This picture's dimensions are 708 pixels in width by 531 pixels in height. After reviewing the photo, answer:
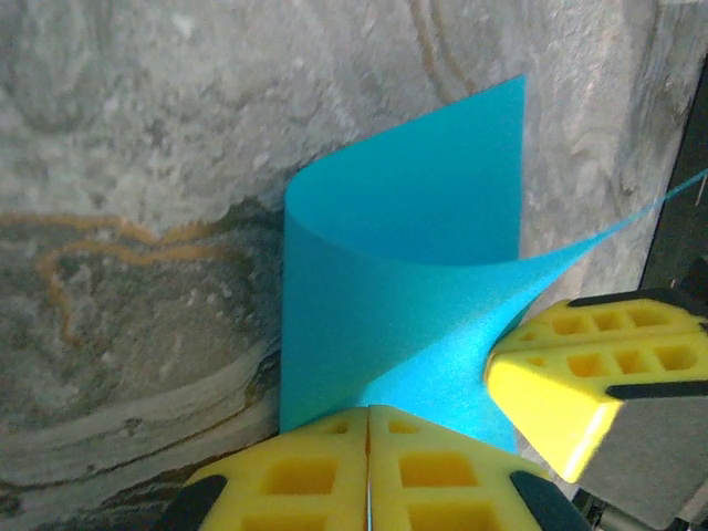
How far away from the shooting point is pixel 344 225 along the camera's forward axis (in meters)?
0.08

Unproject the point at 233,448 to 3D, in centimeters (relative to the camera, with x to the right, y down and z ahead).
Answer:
(-2.1, 3.1, 7.4)

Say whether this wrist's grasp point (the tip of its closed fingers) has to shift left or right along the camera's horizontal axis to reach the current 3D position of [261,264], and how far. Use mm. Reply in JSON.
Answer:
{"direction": "left", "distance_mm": 17}

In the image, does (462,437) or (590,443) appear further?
(590,443)

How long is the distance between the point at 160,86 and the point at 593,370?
5.34 inches

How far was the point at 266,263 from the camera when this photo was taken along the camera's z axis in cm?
6.9

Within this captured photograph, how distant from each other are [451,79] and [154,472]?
92 millimetres

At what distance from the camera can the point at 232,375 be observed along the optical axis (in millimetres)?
70

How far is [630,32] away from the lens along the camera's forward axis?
0.17 m

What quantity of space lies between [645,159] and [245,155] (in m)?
0.27

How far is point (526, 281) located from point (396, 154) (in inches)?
2.69

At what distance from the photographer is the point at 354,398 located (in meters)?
0.09

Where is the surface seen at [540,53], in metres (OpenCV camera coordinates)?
(0.051, -0.059, 0.120)

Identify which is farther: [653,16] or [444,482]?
[653,16]

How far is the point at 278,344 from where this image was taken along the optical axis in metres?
0.08

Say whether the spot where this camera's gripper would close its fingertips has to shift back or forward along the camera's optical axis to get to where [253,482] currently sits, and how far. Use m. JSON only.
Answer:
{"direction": "back", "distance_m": 0.030}

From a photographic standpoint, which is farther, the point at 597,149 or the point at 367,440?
the point at 597,149

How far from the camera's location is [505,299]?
0.12 m

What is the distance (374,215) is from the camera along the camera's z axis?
0.08 m

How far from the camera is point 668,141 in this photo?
29.0 cm

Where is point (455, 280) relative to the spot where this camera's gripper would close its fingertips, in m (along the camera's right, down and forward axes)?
(0.021, -0.032, 0.008)

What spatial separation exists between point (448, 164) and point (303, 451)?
0.07 m

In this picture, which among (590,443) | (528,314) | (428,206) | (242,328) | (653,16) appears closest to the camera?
(242,328)

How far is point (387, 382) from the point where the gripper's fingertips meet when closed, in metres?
0.01

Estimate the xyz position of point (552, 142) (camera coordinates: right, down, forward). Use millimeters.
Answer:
(64, -41, 142)

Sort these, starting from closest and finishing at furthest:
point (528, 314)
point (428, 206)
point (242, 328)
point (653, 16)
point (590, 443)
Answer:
point (242, 328), point (428, 206), point (590, 443), point (528, 314), point (653, 16)

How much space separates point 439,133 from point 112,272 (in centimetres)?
6.9
